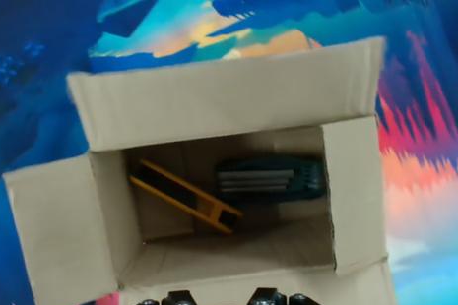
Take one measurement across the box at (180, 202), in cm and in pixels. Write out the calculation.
Physical span ≈ 25.0 cm
Edge pixels: (14, 213), (381, 189)
Span in the image = √((381 - 14)² + (213 - 189)²) = 368 px
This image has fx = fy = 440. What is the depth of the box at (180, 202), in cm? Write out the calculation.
Depth = focal length × physical span / span in the image = 440 × 25.0 / 368 = 29.9 cm
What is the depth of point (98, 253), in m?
0.319
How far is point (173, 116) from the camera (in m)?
0.305
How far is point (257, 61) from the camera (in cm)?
28.9
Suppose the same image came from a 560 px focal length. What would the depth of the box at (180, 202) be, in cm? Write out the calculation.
Depth = focal length × physical span / span in the image = 560 × 25.0 / 368 = 38.0 cm
